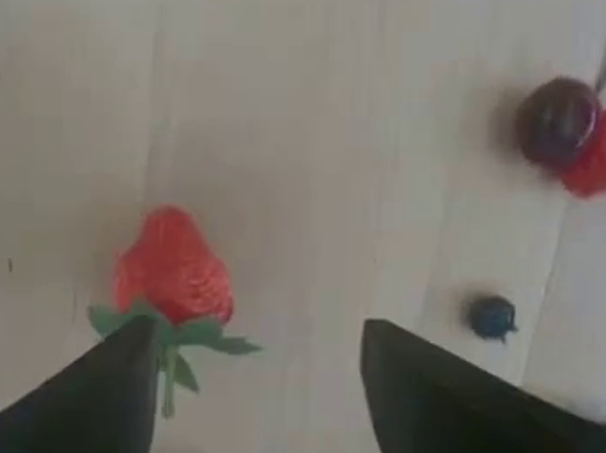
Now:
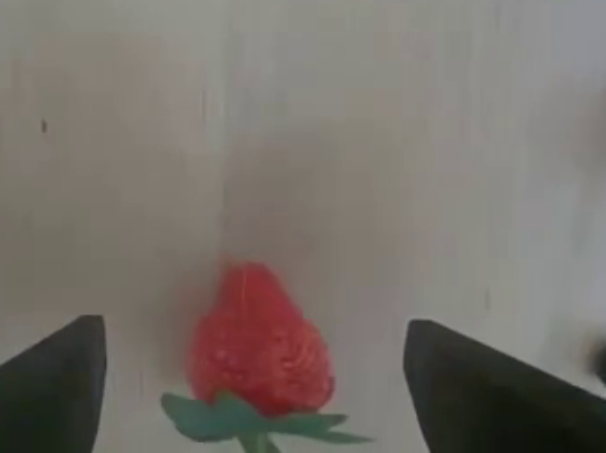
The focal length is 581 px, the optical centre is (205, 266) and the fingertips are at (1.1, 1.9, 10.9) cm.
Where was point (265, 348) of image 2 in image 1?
[175, 270]
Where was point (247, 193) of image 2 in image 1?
[173, 158]
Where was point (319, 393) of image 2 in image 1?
[220, 309]
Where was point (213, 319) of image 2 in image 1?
[134, 250]
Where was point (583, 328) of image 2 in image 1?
[454, 284]
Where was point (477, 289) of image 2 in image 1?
[366, 247]
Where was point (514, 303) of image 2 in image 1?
[394, 261]
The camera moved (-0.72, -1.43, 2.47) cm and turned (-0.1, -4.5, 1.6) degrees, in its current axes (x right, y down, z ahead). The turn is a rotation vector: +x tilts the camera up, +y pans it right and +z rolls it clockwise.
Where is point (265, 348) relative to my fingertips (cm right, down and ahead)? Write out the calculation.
Match in image 1: (175, 270)
Lens distortion: small
With the camera's turn undone = (175, 270) rotated by (0.1, 4.5, -1.6) degrees = (221, 269)
Shift in y = 269 − 348 = -79 px
Pixels from centre = 269 − 266 = 3 px
Depth = (focal length × move down − pixels from centre × move ahead) / shift = (581 × (-1.43) − 3 × 2.47) / (-79) = (-830.83 − 7.41) / (-79) = -838.24 / (-79) = 10.6 cm
Right of the camera = (x − centre x) × depth / focal length = (265 − 205) × 10.6 / 581 = 1.1 cm
Down from the camera = (y − centre y) × depth / focal length = (348 − 266) × 10.6 / 581 = 1.5 cm
From the fingertips = (right, down, depth) − fingertips = (1.1, 1.5, 10.6) − (1.1, 1.9, 10.9) = (0.0, -0.4, -0.3) cm
Between the fingers? yes
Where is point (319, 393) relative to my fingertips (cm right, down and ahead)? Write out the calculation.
Match in image 1: (220, 309)
Lens distortion: small
With the camera's turn undone = (220, 309) rotated by (0.1, 4.5, -1.6) degrees = (267, 307)
Shift in y = 307 − 393 = -86 px
Pixels from centre = 307 − 266 = 41 px
Depth = (focal length × move down − pixels from centre × move ahead) / shift = (581 × (-1.43) − 41 × 2.47) / (-86) = (-830.83 − 101.27) / (-86) = -932.1 / (-86) = 10.8 cm
Right of the camera = (x − centre x) × depth / focal length = (319 − 205) × 10.8 / 581 = 2.1 cm
Down from the camera = (y − centre y) × depth / focal length = (393 − 266) × 10.8 / 581 = 2.4 cm
From the fingertips = (right, down, depth) − fingertips = (2.1, 2.4, 10.8) − (1.1, 1.9, 10.9) = (1.0, 0.5, -0.1) cm
Between the fingers? yes
